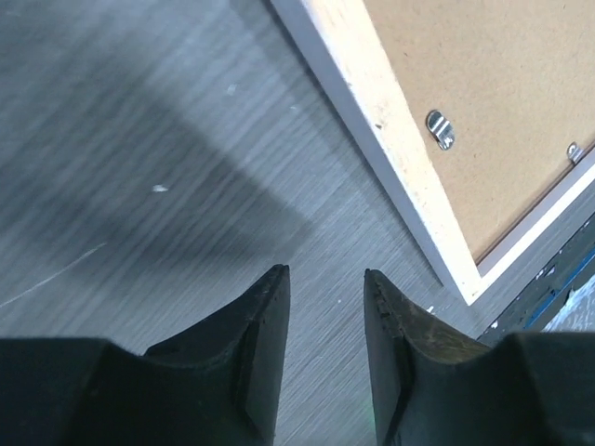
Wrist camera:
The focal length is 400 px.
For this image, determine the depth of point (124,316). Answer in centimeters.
14.2 cm
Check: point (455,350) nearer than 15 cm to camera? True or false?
true
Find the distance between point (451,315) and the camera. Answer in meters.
0.270 m
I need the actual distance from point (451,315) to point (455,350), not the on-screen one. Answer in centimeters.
21.9 cm
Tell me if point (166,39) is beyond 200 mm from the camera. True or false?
false
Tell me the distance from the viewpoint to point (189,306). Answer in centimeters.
15.3 cm
